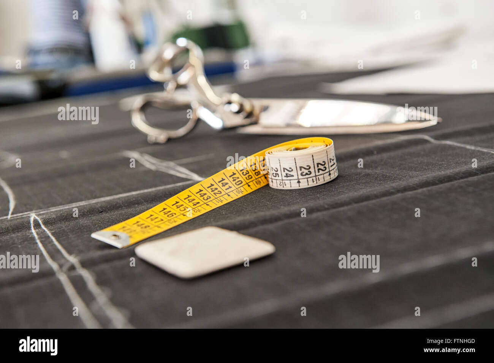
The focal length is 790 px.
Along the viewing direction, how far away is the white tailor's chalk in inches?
14.8 inches
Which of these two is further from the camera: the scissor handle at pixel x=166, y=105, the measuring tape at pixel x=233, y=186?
the scissor handle
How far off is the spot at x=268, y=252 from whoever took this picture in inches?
14.7 inches
